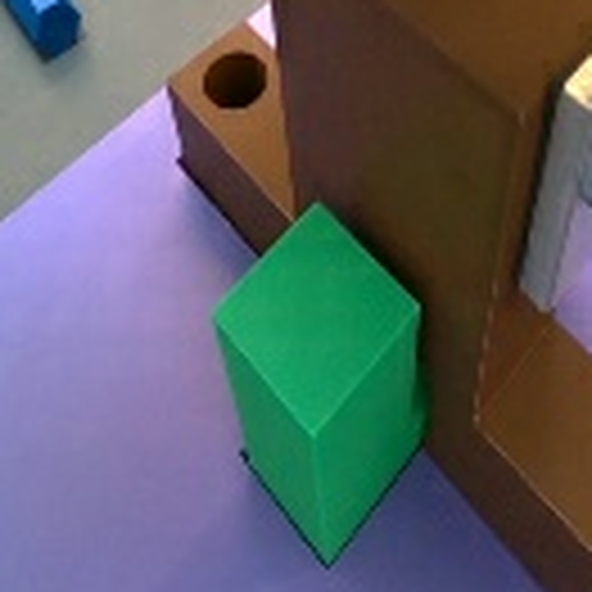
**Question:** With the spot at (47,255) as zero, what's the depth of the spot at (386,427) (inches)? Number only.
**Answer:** -2.6

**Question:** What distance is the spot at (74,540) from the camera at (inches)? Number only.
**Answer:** 7.3

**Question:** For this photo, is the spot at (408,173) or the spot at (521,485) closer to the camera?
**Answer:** spot at (408,173)

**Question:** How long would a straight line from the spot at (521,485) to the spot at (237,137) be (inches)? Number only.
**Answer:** 4.4

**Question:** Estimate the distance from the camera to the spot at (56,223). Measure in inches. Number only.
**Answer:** 9.0

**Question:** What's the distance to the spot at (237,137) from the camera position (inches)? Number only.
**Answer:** 8.4

